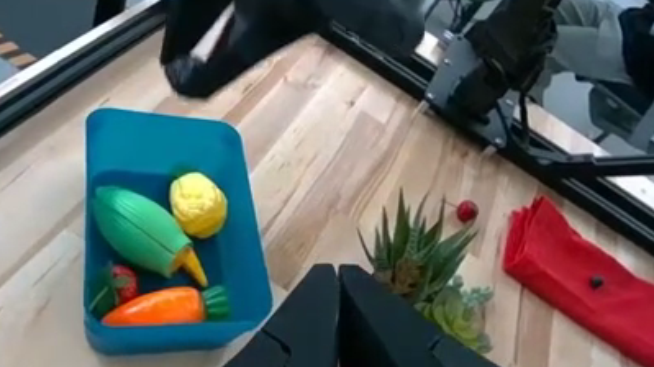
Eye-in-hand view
What distance is there between the point at (100, 208) and the point at (292, 89) (centimeters)?
about 30.4 cm

Is the point at (397, 13) less than 60 cm away from where the picture was taken?
yep

How far apart are the point at (397, 13) and the point at (440, 343) in real space, point to point (centimeters)?
about 20.6 cm

